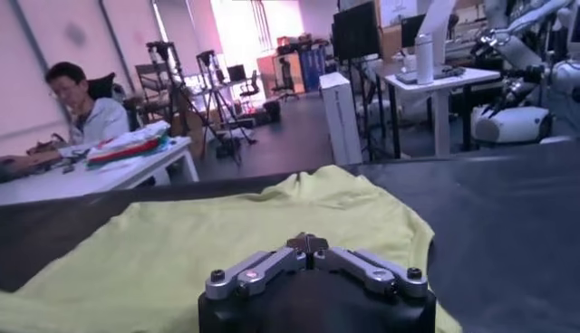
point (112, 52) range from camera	4.1 m
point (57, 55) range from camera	3.4 m
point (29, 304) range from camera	0.4 m
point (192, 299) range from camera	0.3 m
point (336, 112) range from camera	1.2 m
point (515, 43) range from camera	2.3 m
